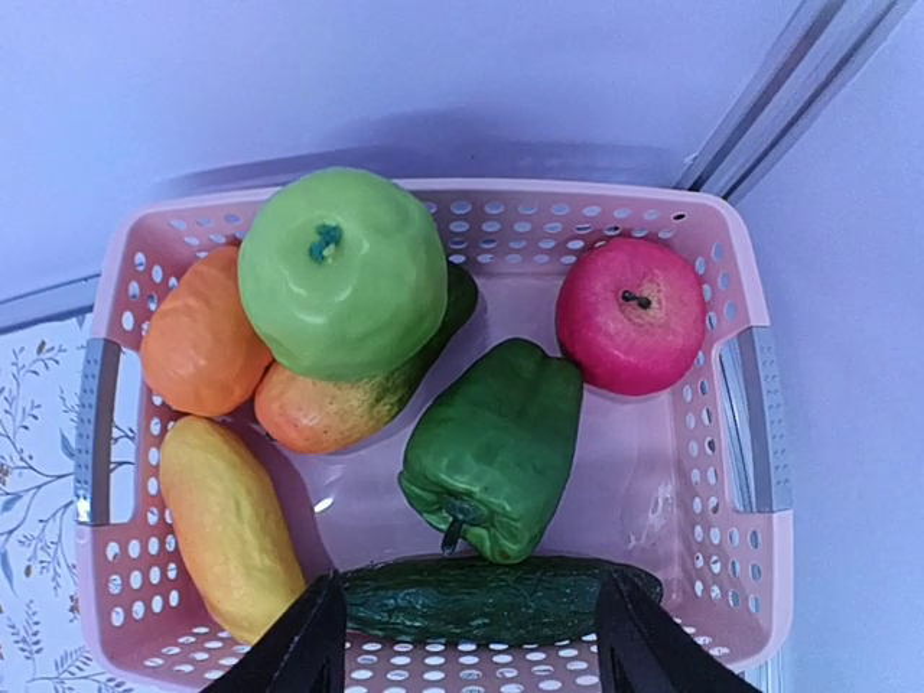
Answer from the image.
The green pepper at <488, 454> is located 9 centimetres from the end effector's fingertips.
The scene depth at the pink lattice basket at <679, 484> is 24 centimetres.
Moving straight along its axis, the tool tip reaches the level of the yellow fruit at <220, 494> after 8 centimetres.
